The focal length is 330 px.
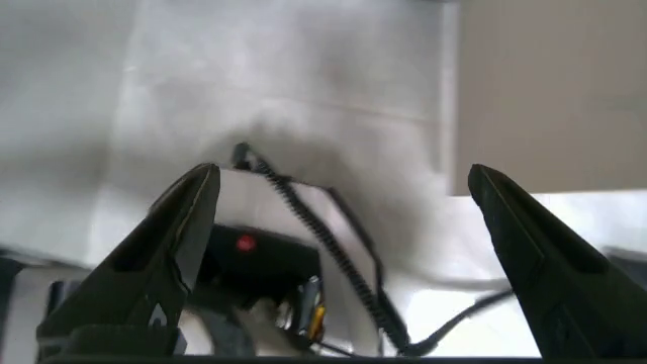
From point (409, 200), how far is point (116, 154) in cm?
79.9

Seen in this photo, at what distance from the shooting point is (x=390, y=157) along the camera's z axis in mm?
741

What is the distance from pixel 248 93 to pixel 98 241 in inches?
23.80

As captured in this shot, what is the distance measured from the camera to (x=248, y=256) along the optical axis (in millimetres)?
551

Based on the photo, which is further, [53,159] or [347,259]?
[53,159]

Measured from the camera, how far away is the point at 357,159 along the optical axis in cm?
75.9

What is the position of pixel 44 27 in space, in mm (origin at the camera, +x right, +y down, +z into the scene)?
(-596, -334, 707)

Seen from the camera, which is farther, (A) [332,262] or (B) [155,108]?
(B) [155,108]

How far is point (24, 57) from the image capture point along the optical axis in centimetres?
69.0

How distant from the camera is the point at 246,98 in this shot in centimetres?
83.2

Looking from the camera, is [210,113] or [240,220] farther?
[210,113]

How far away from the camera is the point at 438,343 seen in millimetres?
697

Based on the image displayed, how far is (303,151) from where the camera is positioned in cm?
79.1

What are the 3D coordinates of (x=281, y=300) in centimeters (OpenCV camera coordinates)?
(-6.4, 19.1, 53.2)

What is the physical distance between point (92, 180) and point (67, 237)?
0.158m

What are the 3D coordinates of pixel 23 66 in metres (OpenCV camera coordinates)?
(-0.626, -0.245, 0.691)

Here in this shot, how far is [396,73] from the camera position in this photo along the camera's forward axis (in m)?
0.744

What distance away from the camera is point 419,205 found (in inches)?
28.49

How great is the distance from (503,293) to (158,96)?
0.964 m

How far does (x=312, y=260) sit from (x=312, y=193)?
105 mm

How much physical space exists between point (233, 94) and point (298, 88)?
0.175 metres
